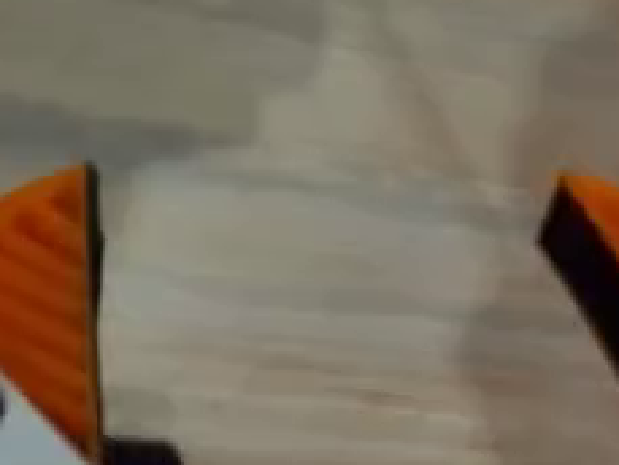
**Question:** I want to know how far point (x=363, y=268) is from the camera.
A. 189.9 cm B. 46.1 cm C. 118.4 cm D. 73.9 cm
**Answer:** B.

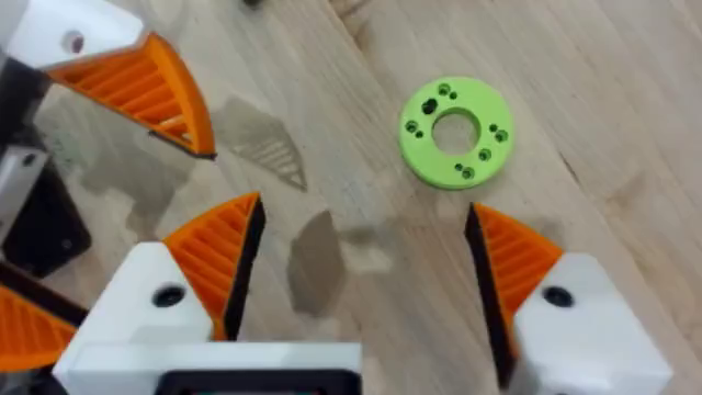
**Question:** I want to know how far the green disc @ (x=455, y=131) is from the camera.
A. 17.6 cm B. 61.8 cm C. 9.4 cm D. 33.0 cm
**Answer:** D.

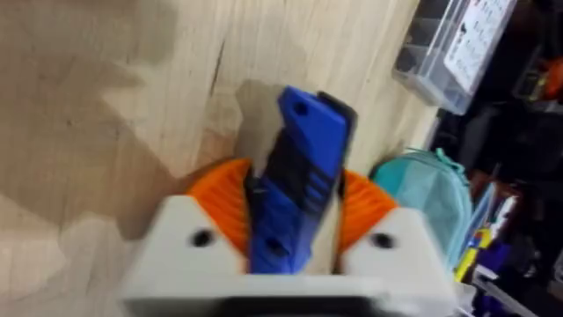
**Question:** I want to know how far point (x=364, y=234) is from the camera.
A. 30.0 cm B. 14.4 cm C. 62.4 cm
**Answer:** B.

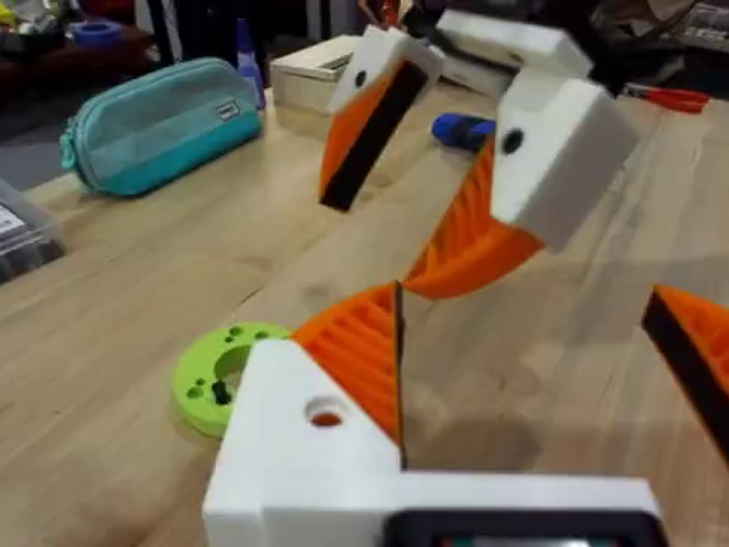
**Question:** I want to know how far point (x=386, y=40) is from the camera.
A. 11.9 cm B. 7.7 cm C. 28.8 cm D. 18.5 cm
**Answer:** C.

